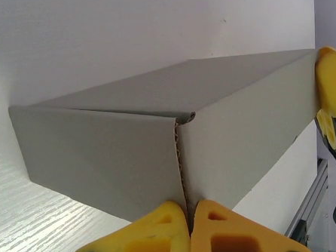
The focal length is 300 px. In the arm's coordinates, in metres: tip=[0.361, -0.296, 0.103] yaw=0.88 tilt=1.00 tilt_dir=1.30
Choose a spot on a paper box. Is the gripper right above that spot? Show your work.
Paper box: pixel (169, 139)
Spot straight below the gripper: (118, 197)
Offset right in the image ≈ -0.009 m, ignoring height (the point only appears right of the landing spot because of the viewpoint)
Offset up in the image ≈ 0.026 m
Image right, in the arm's axes = (cos(yaw), sin(yaw)) = (cos(0.88), sin(0.88)) = (0.637, 0.771)
Image up, in the arm's axes = (-sin(yaw), cos(yaw)) = (-0.771, 0.637)
Move = offset right · image right + offset up · image up = -0.009 · (0.637, 0.771) + 0.026 · (-0.771, 0.637) = (-0.026, 0.010) m
Target = tip + move = (0.361, -0.296) + (-0.026, 0.010) = (0.335, -0.286) m
Length of the move = √((-0.026)² + 0.010²) = 0.028 m
Lined up (within 0.02 m)? 0.028 ≥ 0.02, so no
